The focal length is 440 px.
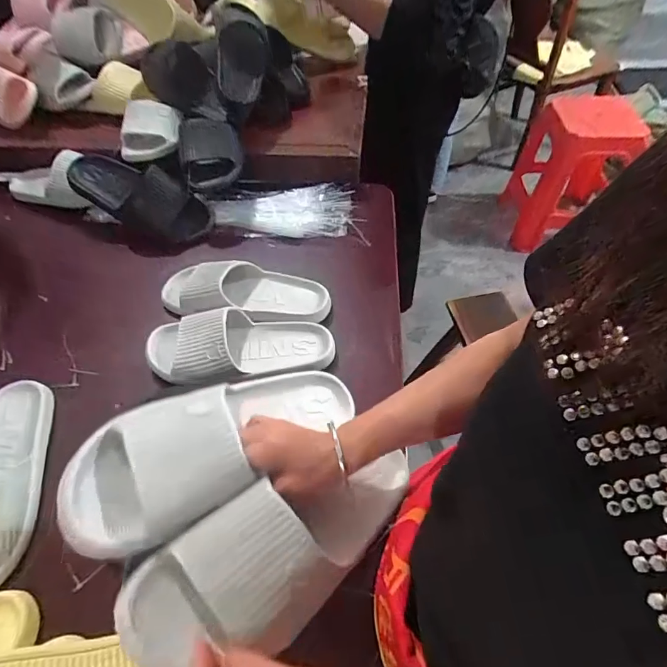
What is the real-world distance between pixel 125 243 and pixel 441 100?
76.7 cm

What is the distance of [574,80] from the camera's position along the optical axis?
1800 mm

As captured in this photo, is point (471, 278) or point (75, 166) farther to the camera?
point (471, 278)

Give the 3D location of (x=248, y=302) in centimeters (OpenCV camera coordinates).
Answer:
(-13.6, -5.0, 69.9)

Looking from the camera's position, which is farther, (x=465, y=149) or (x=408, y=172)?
(x=465, y=149)

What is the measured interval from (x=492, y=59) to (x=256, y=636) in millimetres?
1233

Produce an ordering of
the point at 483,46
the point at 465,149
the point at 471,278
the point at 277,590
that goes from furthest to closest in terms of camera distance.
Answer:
the point at 465,149 → the point at 471,278 → the point at 483,46 → the point at 277,590

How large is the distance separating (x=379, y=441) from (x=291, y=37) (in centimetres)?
116.8

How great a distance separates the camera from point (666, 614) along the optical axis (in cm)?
14.1

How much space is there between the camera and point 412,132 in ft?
3.444

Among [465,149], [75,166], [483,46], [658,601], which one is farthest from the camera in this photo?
[465,149]

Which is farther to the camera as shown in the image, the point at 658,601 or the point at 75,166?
the point at 75,166

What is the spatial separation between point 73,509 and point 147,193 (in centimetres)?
63.1

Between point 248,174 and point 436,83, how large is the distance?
464mm

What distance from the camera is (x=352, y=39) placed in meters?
1.022

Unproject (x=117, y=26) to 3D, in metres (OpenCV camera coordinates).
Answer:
(-0.474, -0.674, 0.961)

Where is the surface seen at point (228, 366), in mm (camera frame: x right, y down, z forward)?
(-145, 45, 604)

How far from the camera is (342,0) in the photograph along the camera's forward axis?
30.69 inches

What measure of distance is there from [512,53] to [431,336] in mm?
1189

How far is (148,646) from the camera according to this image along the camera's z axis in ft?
1.010

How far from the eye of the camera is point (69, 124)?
94.7cm

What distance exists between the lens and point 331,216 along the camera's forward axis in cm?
81.3

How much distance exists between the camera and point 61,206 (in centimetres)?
85.9
